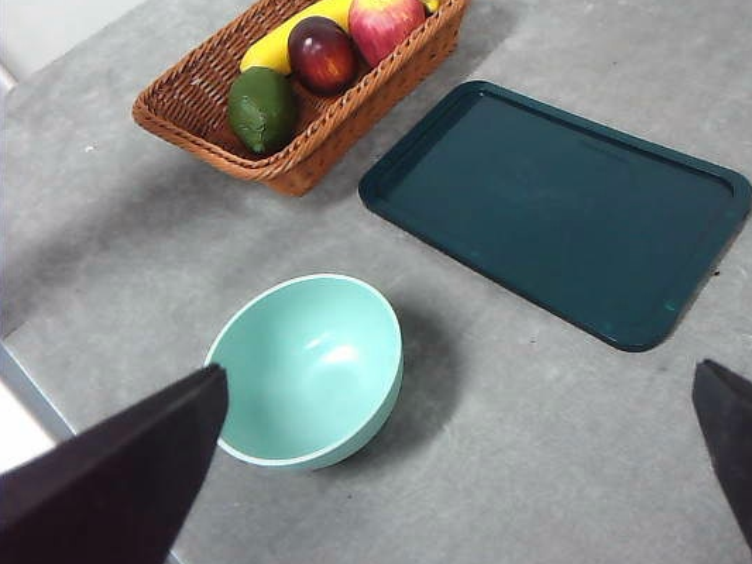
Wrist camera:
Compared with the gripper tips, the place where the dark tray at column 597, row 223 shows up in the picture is higher.
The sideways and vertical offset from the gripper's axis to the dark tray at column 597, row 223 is 98 millimetres right and 88 millimetres down.
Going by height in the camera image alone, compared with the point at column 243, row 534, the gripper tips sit higher.
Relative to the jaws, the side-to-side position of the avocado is 158 millimetres left.
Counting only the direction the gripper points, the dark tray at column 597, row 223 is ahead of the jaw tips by 320 millimetres.
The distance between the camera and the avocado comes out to 507 millimetres.
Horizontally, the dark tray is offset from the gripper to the right.
